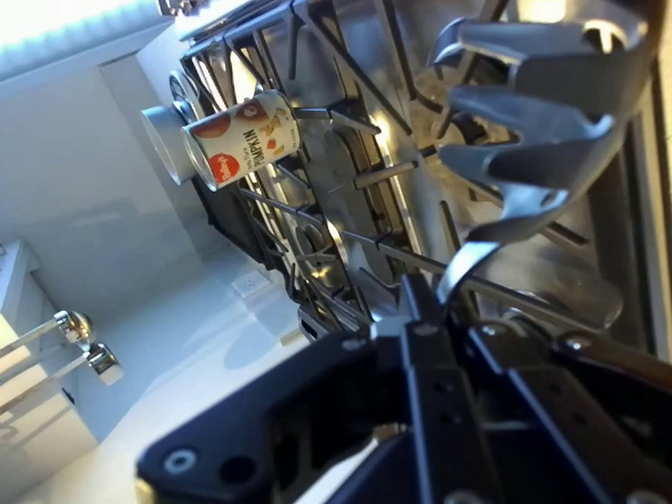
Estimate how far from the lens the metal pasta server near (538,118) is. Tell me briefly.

Maybe 14.3 cm.

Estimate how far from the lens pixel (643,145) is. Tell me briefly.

Maybe 27.4 cm.

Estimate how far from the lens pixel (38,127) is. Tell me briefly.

Maybe 140.2 cm.

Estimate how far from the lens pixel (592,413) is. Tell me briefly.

Maybe 9.1 cm.

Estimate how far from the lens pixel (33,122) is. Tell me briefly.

Maybe 139.4 cm.

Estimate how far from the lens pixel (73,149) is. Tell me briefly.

Maybe 145.2 cm.

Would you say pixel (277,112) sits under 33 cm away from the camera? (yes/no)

No.

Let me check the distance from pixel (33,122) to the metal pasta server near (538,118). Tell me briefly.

roughly 156.2 cm

